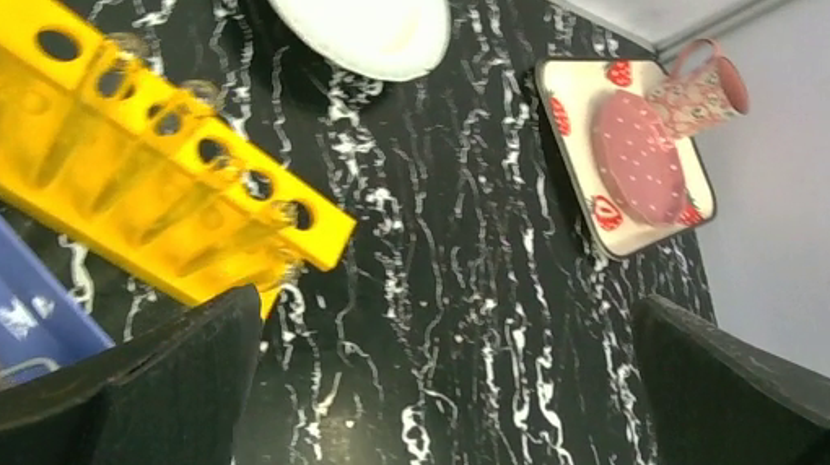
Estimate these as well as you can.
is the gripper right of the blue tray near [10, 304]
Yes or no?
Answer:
yes
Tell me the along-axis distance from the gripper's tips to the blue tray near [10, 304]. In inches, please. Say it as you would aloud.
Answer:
four inches
